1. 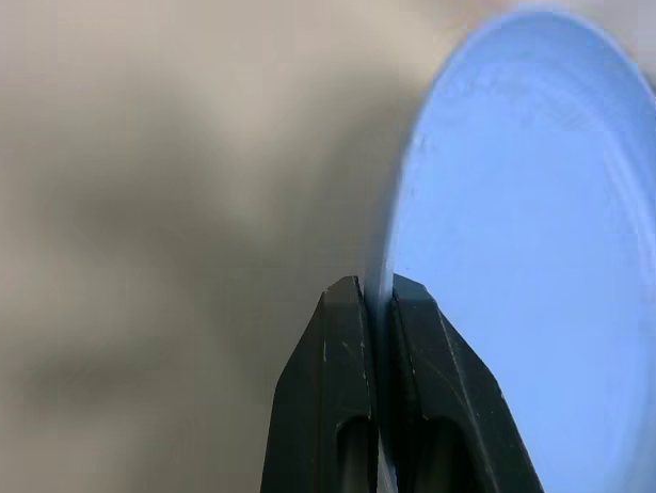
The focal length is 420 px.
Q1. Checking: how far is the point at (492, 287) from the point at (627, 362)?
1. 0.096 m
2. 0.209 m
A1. 1. 0.096 m

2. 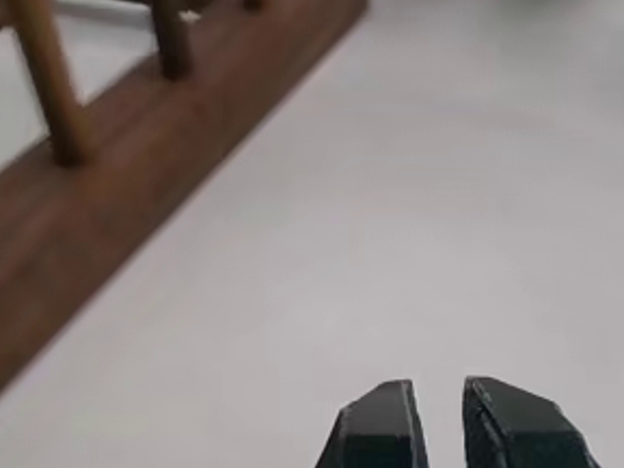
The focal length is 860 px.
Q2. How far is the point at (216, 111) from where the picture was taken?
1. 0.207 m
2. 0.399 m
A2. 1. 0.207 m

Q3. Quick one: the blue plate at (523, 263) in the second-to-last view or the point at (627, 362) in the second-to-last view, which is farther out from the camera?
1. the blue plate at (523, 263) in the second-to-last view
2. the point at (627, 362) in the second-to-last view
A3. 2. the point at (627, 362) in the second-to-last view

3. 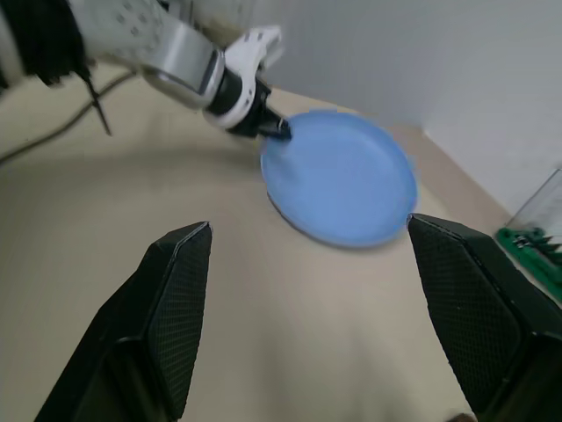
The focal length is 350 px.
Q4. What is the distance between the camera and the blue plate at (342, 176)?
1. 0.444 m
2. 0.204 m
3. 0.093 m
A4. 1. 0.444 m

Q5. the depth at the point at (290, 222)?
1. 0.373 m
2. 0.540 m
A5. 1. 0.373 m

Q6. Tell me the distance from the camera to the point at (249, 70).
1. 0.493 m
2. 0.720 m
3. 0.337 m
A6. 3. 0.337 m

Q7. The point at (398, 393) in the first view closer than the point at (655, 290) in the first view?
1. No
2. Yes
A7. 2. Yes

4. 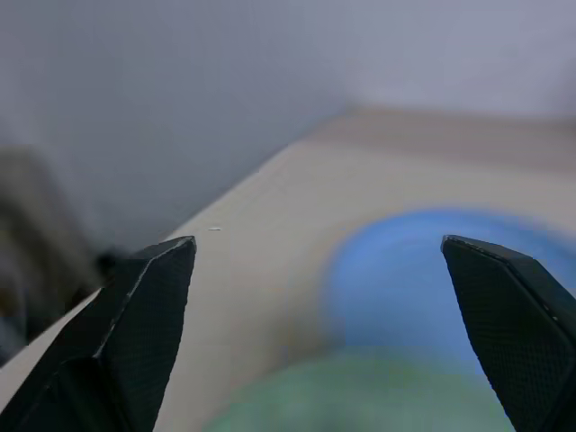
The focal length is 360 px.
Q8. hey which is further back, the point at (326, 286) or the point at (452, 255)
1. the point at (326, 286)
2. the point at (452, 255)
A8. 1. the point at (326, 286)

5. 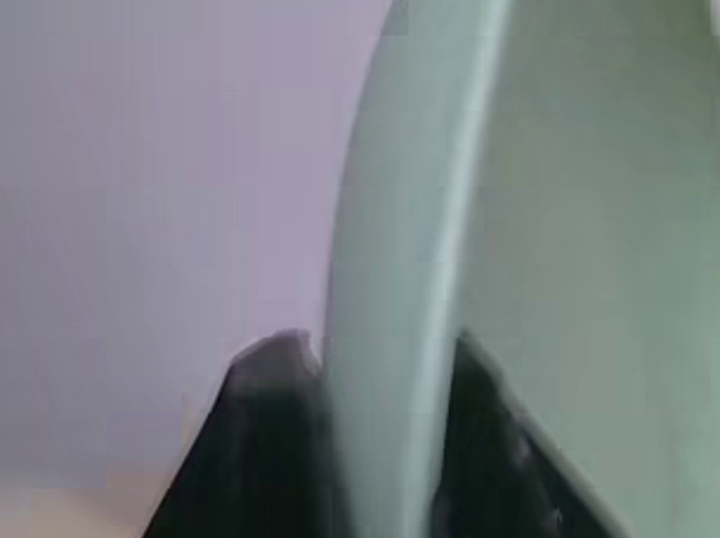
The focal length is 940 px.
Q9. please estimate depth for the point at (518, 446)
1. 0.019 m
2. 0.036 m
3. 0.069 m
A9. 3. 0.069 m

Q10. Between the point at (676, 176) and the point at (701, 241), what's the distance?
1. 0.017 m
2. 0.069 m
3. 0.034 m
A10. 1. 0.017 m

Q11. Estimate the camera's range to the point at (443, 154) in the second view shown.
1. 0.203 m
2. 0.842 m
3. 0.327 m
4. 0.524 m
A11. 1. 0.203 m

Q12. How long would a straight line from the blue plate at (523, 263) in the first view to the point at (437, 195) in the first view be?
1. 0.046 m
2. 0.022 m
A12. 1. 0.046 m

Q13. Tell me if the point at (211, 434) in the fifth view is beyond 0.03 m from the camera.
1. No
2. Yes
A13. 2. Yes

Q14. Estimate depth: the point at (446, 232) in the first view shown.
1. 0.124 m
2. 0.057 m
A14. 1. 0.124 m

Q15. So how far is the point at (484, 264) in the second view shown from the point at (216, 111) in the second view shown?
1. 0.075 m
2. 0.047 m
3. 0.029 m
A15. 1. 0.075 m

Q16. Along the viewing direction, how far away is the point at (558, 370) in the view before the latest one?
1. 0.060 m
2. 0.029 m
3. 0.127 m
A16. 1. 0.060 m

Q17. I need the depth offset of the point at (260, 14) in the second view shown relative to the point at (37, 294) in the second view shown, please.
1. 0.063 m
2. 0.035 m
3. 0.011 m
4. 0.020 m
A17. 1. 0.063 m

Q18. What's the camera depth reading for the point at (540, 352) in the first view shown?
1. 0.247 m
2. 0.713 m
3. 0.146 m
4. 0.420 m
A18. 3. 0.146 m

